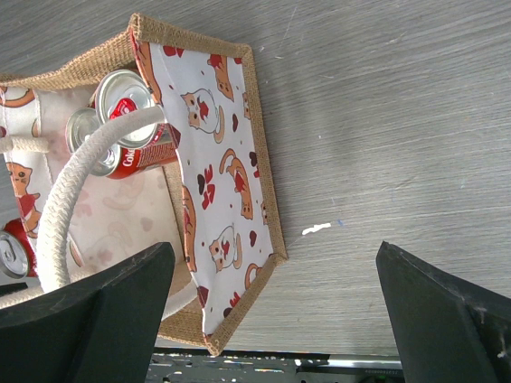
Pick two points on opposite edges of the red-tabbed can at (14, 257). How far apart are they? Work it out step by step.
Real size: about 6.1 cm
Opposite edges: (10, 221), (17, 278)
Apparent size = sqrt((17 - 10)^2 + (278 - 221)^2) = 57 px
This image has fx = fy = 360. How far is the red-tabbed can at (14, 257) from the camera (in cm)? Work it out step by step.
Distance = focal length * real size / apparent size = 360 * 6.1 / 57 = 38.5 cm
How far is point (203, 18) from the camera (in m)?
0.33
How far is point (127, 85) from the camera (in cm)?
22.8
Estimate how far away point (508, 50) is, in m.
0.26
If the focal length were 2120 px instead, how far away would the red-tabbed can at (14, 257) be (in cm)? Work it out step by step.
Distance = focal length * real size / apparent size = 2120 * 6.1 / 57 = 226.9 cm
